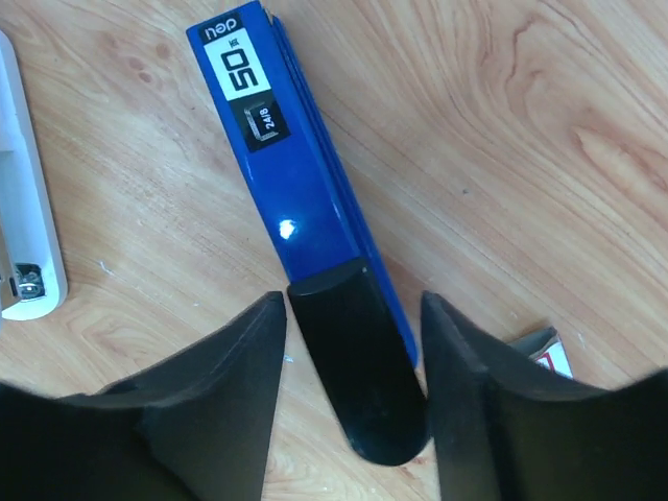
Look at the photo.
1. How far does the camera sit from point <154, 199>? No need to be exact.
I'd say 0.17 metres.
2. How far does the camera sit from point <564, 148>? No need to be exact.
I'd say 0.17 metres.
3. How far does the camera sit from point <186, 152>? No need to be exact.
I'd say 0.17 metres.
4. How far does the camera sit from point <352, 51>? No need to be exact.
I'd say 0.16 metres.
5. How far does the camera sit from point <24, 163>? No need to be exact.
I'd say 0.16 metres.
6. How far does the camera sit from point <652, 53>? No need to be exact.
I'd say 0.16 metres.
